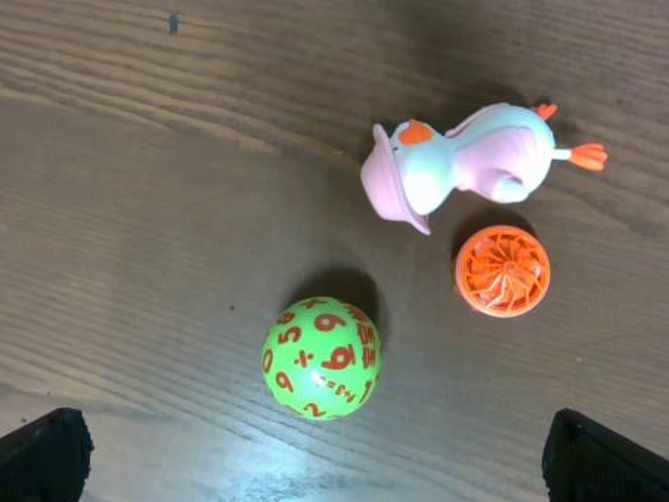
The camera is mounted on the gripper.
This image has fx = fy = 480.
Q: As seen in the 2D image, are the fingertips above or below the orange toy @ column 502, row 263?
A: In the 2D image, the fingertips are below the orange toy @ column 502, row 263.
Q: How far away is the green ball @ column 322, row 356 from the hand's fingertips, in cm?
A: 14.0 cm.
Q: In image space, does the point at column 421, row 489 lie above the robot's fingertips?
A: No.
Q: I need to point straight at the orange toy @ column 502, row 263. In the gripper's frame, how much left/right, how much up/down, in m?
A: Move the gripper 0.110 m right and 0.045 m down.
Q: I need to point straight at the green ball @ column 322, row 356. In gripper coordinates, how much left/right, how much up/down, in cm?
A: Shift 0.8 cm right and 7.1 cm down.
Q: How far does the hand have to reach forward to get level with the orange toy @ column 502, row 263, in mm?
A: The orange toy @ column 502, row 263: 173 mm.
